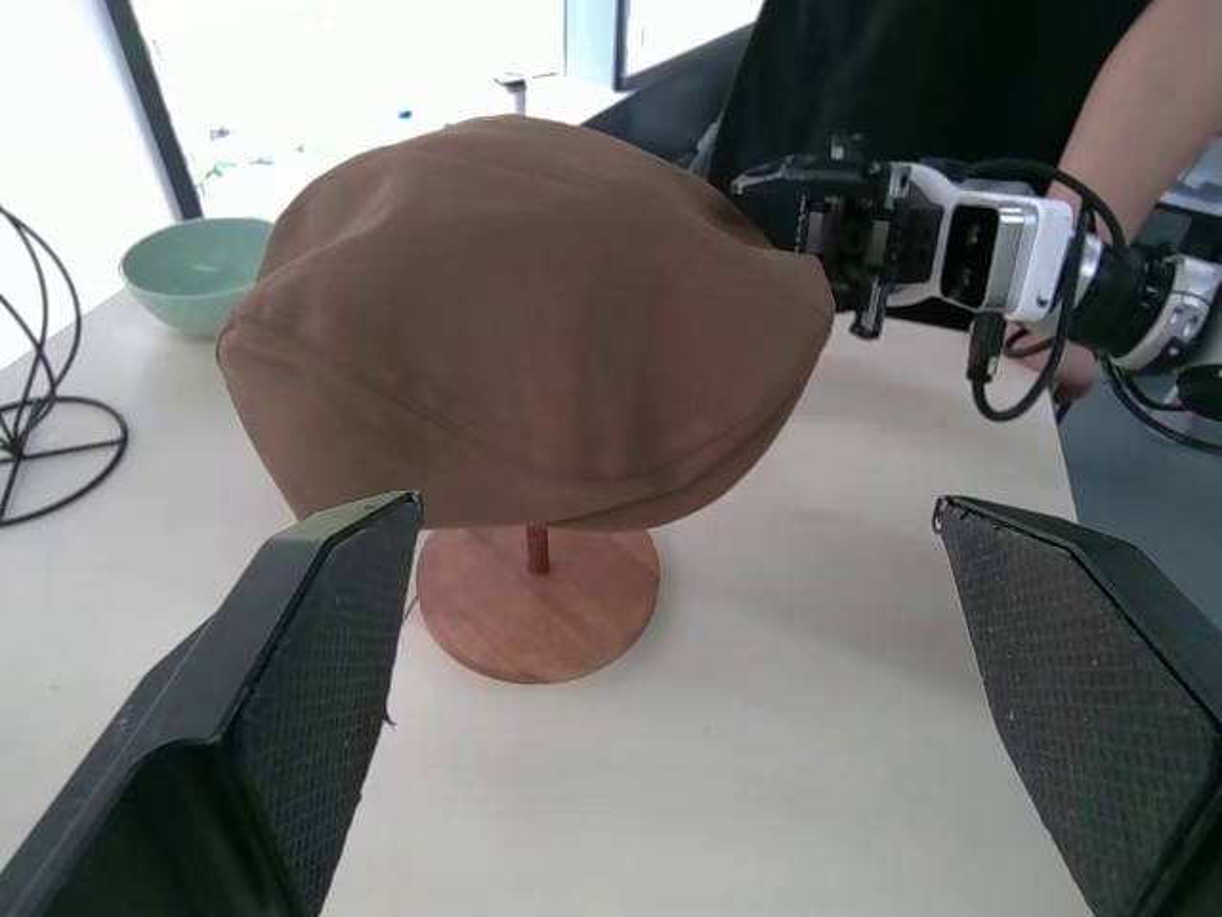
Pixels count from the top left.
(1) Taking the teal bowl at 184,277 as the fixed target, in which direction, right or left, must the brown cap at 510,319 travel within the frame?
A. left
B. right
Solution: A
(2) depth check: moving the teal bowl at 184,277 to the brown cap at 510,319, does it go closer to the camera or farther from it?
A. farther
B. closer
Solution: B
(3) Do you think the brown cap at 510,319 is too wide for the gripper fingers if they open to 100 mm?
A. No
B. Yes
Solution: B
